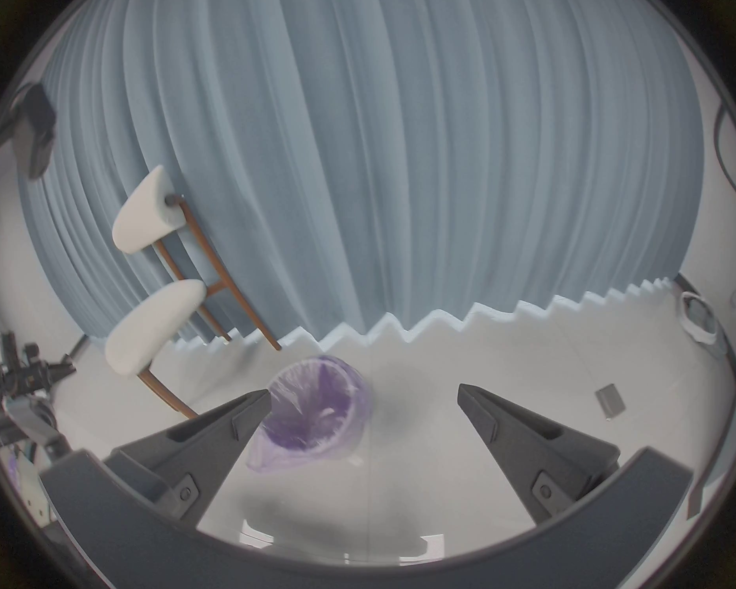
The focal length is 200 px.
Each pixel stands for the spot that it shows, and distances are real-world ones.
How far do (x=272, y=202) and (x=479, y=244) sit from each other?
1.920 feet

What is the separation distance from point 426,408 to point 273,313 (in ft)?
2.087

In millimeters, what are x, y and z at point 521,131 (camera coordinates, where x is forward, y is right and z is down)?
(334, 377, -394)

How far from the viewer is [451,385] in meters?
0.571

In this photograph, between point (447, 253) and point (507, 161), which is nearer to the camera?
point (507, 161)

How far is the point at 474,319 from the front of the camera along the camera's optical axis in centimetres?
73.8

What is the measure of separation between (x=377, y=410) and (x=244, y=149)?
802 millimetres

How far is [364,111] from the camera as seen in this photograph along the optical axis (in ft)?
1.264

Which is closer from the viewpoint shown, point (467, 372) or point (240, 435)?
point (240, 435)

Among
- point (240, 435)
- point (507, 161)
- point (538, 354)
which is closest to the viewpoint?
point (240, 435)

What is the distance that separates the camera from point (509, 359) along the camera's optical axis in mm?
577

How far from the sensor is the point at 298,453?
1.018 feet

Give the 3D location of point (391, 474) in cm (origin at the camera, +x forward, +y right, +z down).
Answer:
(41.5, 6.0, 45.9)

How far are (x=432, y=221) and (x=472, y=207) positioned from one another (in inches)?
4.53

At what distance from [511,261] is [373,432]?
2.214 ft

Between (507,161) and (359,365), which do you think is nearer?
(507,161)

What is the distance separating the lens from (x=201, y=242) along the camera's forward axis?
0.478 m

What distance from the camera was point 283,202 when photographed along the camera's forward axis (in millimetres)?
503

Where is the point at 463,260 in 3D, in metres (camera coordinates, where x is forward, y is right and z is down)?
(0.588, 0.294, -0.104)

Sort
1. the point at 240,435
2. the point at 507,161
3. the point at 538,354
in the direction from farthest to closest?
the point at 538,354 → the point at 507,161 → the point at 240,435

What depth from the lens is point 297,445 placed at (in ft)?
1.050

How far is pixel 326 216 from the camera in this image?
50.5cm

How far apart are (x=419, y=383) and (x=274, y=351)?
610mm
